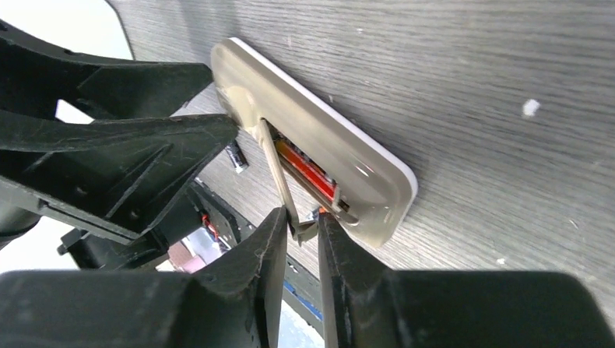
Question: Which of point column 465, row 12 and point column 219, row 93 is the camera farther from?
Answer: point column 219, row 93

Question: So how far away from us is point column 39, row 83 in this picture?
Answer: 18.9 cm

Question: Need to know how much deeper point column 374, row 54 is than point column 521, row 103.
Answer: 2.9 cm

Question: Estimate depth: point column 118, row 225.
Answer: 17.0 cm

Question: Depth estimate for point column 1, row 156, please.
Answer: 13.4 cm

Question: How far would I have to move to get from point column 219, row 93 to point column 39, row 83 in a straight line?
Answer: 10.2 cm

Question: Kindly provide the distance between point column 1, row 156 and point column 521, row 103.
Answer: 18.6 cm

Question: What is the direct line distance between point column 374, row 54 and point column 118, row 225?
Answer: 14.7 cm

